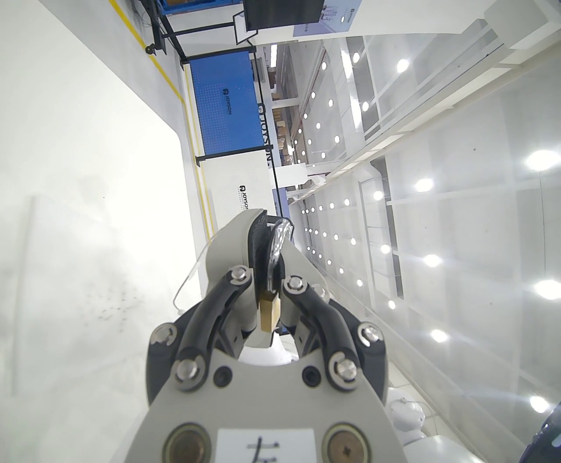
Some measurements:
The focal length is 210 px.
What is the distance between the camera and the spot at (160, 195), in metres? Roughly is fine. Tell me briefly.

The range from the camera to the spot at (160, 195) is 0.49 m.

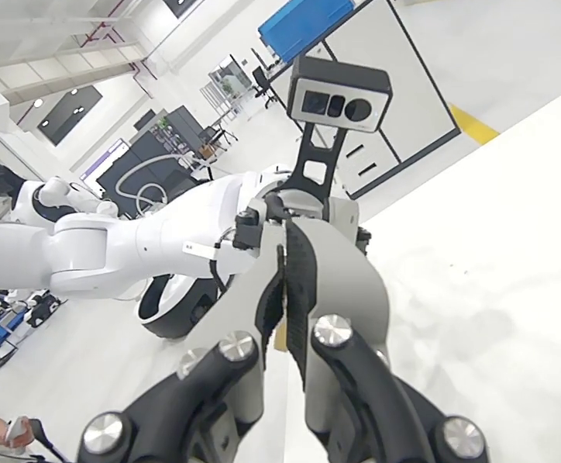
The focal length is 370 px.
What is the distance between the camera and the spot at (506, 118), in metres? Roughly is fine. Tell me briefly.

The range from the camera to the spot at (506, 118) is 1.92 m.

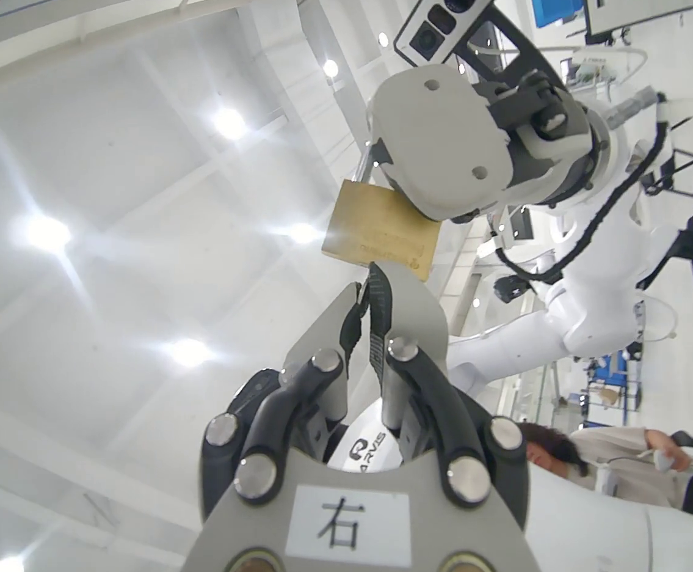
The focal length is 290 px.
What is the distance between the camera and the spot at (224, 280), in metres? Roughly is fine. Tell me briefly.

The range from the camera to the spot at (224, 280) is 3.23 m.

